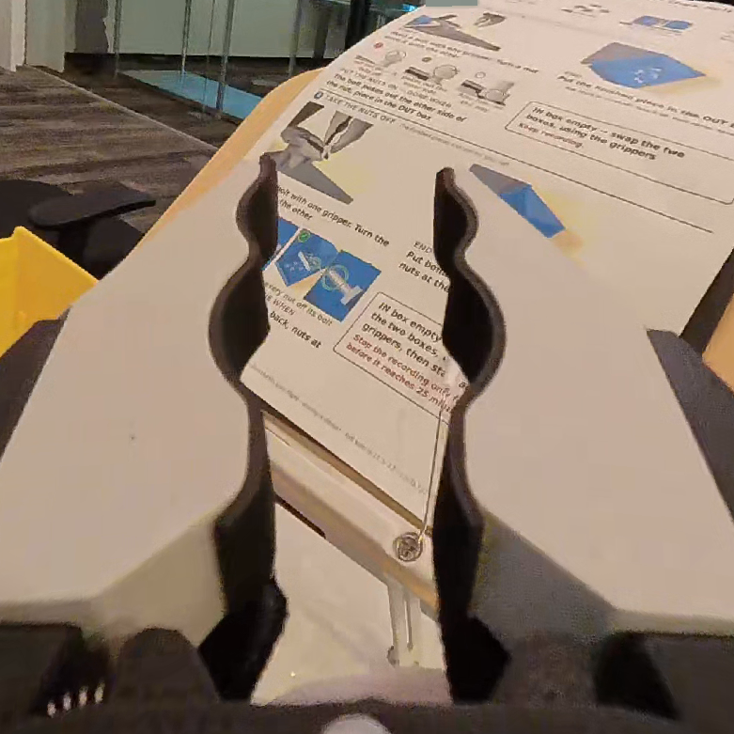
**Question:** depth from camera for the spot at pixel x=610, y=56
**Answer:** Approx. 443 millimeters

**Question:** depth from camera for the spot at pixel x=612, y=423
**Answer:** Approx. 83 millimeters

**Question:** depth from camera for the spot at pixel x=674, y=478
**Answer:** Approx. 78 millimeters

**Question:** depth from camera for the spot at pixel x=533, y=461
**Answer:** Approx. 79 millimeters

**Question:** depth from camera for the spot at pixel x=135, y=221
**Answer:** Approx. 2975 millimeters

